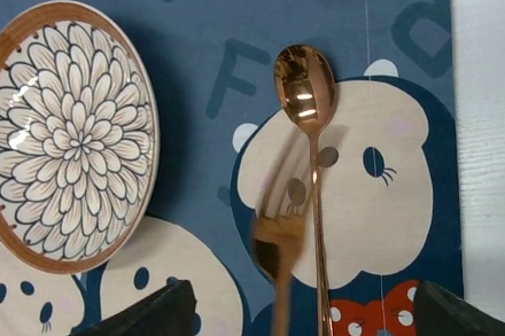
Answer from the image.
Advance the TCP 15 in along its approach direction: would it remain short of the spoon @ x=303, y=75?
A: No B: Yes
=> A
Please say whether the blue bear placemat @ x=207, y=20 lies to the right of the robot's hand.
A: Yes B: No
=> B
Is the spoon @ x=303, y=75 within 2 in of the gripper's line of approach?
A: No B: Yes
=> B
Distance the end effector must still advance to draw even with the blue bear placemat @ x=207, y=20?
A: 9.3 in B: 15.5 in
=> A
